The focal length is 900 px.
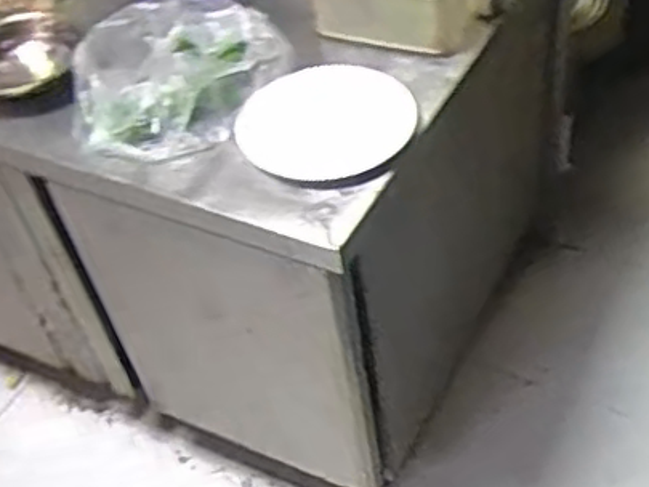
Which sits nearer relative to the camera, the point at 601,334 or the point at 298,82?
the point at 298,82

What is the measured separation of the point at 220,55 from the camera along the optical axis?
120.5 centimetres

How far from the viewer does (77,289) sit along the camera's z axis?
1.519m

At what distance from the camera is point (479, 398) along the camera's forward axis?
5.900ft

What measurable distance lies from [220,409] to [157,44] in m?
0.643

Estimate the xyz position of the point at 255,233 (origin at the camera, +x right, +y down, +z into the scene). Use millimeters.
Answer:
(-83, -12, 1097)

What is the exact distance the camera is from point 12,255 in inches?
60.44

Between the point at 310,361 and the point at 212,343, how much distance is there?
18.4 cm

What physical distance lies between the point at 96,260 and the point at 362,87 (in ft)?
1.678

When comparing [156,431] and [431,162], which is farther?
[156,431]

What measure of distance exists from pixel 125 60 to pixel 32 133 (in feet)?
0.508

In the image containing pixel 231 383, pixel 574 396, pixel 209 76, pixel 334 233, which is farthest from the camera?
pixel 574 396

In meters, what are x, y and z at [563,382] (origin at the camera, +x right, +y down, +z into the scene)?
(0.488, 0.283, 1.793)

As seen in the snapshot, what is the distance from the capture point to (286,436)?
151.2 cm

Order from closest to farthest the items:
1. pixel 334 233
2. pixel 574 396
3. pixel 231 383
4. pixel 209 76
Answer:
pixel 334 233
pixel 209 76
pixel 231 383
pixel 574 396

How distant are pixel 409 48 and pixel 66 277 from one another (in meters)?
0.678

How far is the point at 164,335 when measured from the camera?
147.1 centimetres

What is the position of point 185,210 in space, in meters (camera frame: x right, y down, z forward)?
(-0.174, -0.041, 1.142)

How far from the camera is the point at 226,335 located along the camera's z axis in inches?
53.74

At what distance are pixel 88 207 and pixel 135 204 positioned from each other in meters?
0.104

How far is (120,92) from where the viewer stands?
1.148 metres

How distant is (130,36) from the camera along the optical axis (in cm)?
125.3

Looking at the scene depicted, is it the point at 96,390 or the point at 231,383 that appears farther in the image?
the point at 96,390
